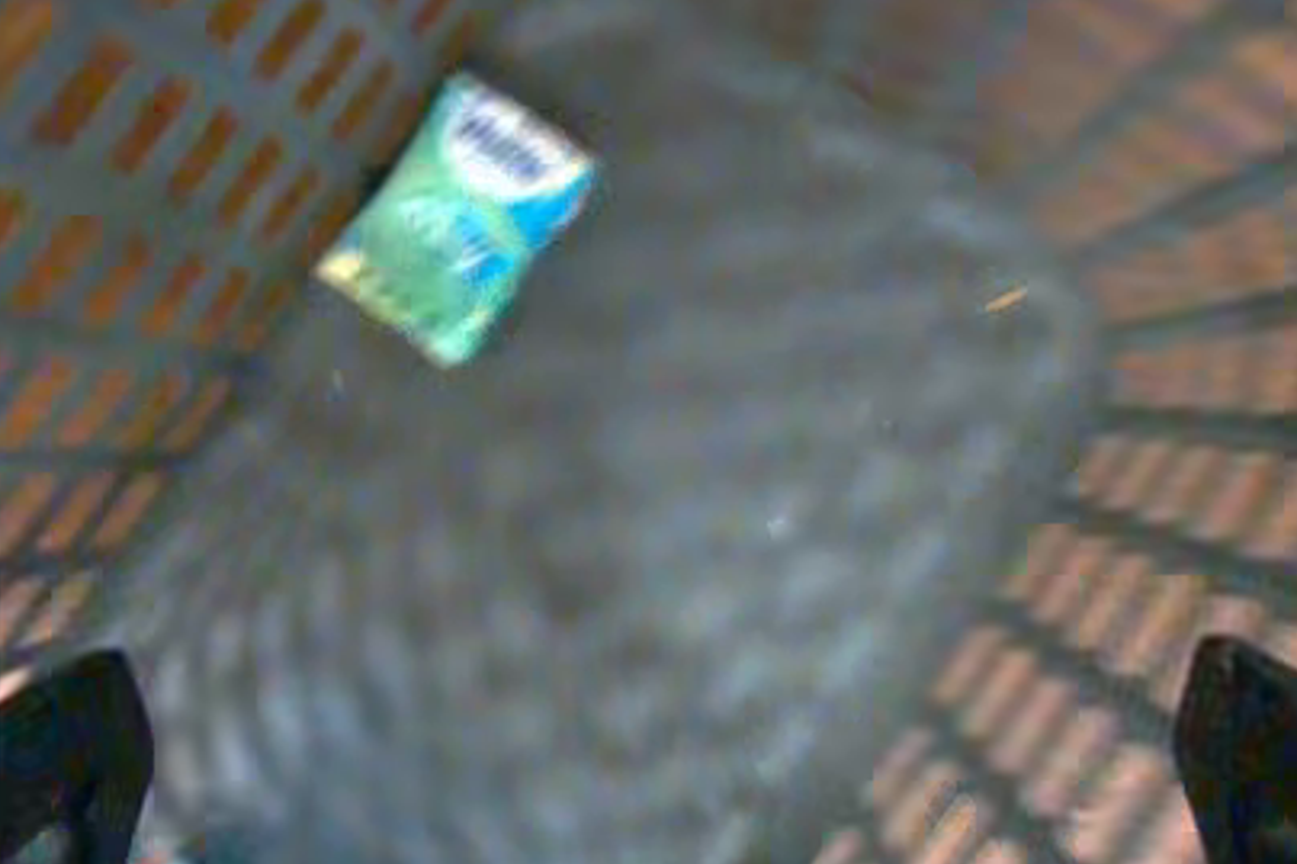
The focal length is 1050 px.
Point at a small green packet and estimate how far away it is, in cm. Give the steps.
Location: (460, 210)
Opposite edges: (390, 326), (535, 114)
Apparent span = √((535 - 390)² + (326 - 114)²) = 257 px
Actual span ≈ 7.8 cm
Distance from the camera = focal length × actual span / apparent span = 1050 × 7.8 / 257 = 31.9 cm
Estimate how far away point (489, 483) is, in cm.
33.4
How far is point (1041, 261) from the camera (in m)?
0.329
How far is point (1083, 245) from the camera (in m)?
0.311
